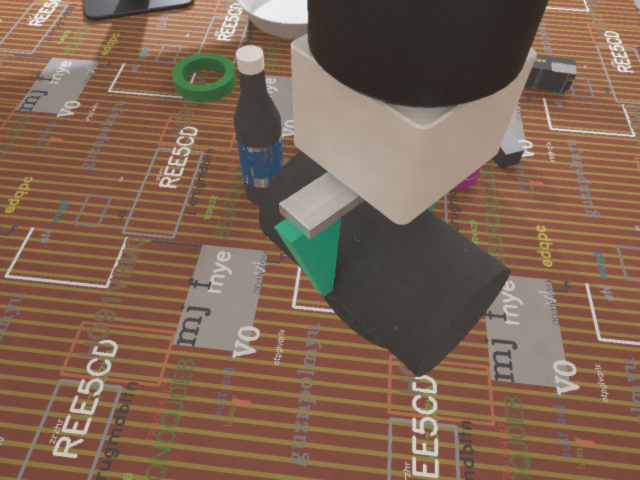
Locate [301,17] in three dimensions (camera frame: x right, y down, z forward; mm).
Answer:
(-37, -449, 1001)

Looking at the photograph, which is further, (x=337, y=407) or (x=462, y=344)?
(x=462, y=344)

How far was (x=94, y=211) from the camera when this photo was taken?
28.05 inches

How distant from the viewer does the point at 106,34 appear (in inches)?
37.96

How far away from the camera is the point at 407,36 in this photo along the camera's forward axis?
124mm

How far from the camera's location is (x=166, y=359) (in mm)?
586

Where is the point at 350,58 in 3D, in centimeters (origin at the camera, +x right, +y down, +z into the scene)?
(0.8, -5.0, 13.6)

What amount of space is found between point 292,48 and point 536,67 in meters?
0.827

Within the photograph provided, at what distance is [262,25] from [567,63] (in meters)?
0.559

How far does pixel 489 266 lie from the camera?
212 mm

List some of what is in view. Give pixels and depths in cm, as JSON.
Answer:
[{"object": "block", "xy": [509, 151], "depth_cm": 75.2}, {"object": "mug", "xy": [397, 274], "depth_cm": 21.3}]

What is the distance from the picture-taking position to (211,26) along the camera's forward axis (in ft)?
3.232

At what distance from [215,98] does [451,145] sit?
2.493 feet

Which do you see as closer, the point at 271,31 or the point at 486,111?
the point at 486,111

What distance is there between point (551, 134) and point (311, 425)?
0.610 meters

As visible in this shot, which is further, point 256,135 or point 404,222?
point 256,135

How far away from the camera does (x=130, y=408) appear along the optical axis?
55.3 cm

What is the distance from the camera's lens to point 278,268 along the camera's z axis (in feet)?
2.170
